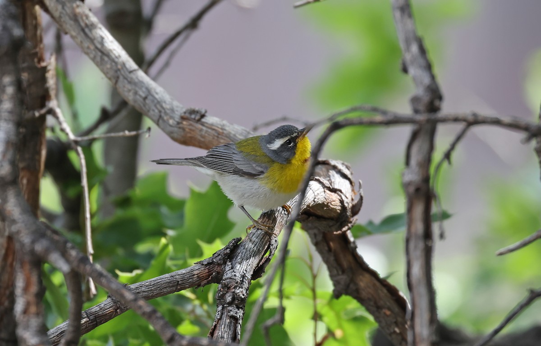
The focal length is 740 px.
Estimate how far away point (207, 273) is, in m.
0.360
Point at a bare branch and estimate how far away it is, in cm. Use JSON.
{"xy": [81, 164], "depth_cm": 45.8}
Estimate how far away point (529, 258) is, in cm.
68.6
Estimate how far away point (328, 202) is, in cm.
43.4
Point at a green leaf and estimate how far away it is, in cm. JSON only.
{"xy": [390, 224], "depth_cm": 49.0}
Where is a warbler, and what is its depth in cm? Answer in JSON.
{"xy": [256, 168], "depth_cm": 53.0}
